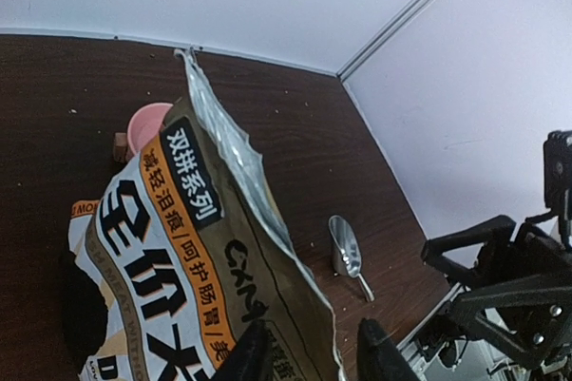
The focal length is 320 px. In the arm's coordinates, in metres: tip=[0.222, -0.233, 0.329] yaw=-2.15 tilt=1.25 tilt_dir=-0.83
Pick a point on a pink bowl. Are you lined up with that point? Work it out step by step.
Pink bowl: pixel (146, 121)
Where the gripper would land, going straight down: (145, 364)
Gap right in the picture ≈ -0.100 m
Gap up in the picture ≈ 0.307 m
Picture right, in the arm's axes = (cos(yaw), sin(yaw)) = (cos(-2.15), sin(-2.15)) = (-0.547, -0.837)
Picture up, in the arm's axes = (-sin(yaw), cos(yaw)) = (0.837, -0.547)
Move = gap right × picture right + gap up × picture up = -0.100 × (-0.547, -0.837) + 0.307 × (0.837, -0.547) = (0.312, -0.084) m
Goal = tip + move = (0.222, -0.233) + (0.312, -0.084) = (0.534, -0.317) m
Distance to move = √(0.312² + (-0.084)²) = 0.323 m
Lined up (within 0.02 m)? 0.323 ≥ 0.02, so no
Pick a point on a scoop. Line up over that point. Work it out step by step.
Scoop: pixel (345, 249)
Where the gripper would land, going straight down: (145, 364)
Gap right in the picture ≈ 0.260 m
Gap up in the picture ≈ 0.225 m
Picture right, in the arm's axes = (cos(yaw), sin(yaw)) = (cos(-2.15), sin(-2.15)) = (-0.547, -0.837)
Picture up, in the arm's axes = (-sin(yaw), cos(yaw)) = (0.837, -0.547)
Move = gap right × picture right + gap up × picture up = 0.260 × (-0.547, -0.837) + 0.225 × (0.837, -0.547) = (0.046, -0.341) m
Goal = tip + move = (0.222, -0.233) + (0.046, -0.341) = (0.268, -0.574) m
Distance to move = √(0.046² + (-0.341)²) = 0.344 m
Lined up before the move (within 0.02 m)? 0.344 ≥ 0.02, so no
